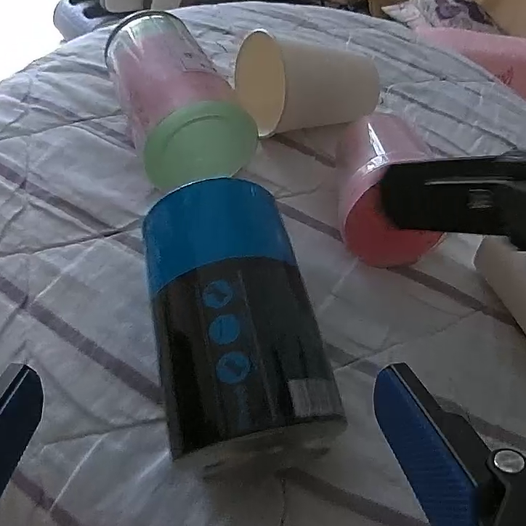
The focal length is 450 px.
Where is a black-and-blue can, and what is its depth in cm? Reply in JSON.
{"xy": [245, 370], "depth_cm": 13.4}
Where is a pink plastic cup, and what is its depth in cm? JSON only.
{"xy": [378, 141], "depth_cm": 21.7}
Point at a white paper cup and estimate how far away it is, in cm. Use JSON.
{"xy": [293, 86], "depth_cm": 24.8}
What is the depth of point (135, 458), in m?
0.165
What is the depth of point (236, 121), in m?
0.228
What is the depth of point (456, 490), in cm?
6.4
